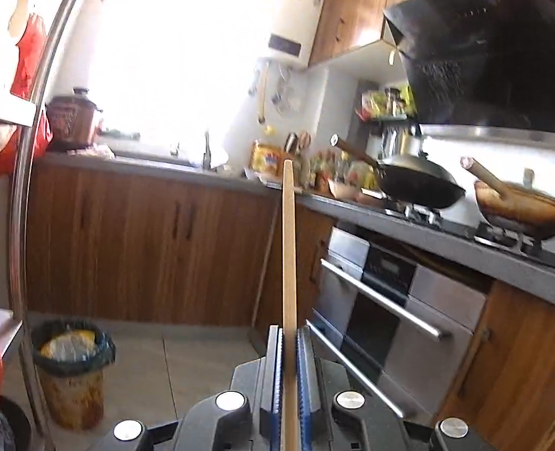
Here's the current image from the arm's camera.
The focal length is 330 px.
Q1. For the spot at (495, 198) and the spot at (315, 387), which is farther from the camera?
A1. the spot at (495, 198)

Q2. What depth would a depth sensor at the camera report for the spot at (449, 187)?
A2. 38.7 in

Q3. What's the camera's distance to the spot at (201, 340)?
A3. 58.3 in

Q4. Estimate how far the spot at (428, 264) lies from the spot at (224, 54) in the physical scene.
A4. 66.2 in

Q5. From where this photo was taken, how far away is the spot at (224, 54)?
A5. 69.1 in

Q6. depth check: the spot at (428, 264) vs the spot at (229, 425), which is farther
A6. the spot at (428, 264)

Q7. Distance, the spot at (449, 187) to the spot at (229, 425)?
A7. 43.2 in

